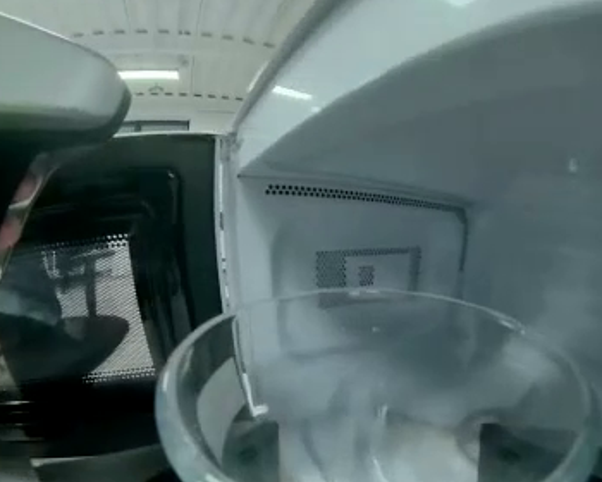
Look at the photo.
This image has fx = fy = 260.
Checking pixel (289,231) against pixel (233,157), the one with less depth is pixel (233,157).
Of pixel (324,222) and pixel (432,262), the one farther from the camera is pixel (432,262).
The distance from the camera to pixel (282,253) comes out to 19.4 cm.
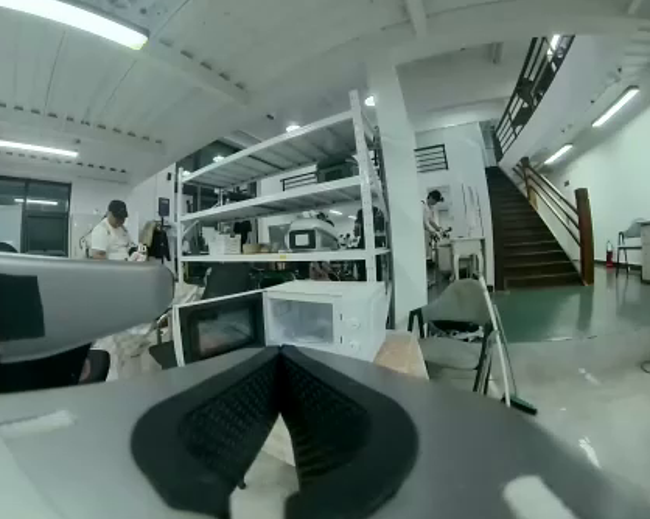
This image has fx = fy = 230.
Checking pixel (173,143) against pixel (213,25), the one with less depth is pixel (213,25).
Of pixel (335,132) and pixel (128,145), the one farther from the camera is pixel (128,145).
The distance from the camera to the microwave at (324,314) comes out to 110.8 cm.
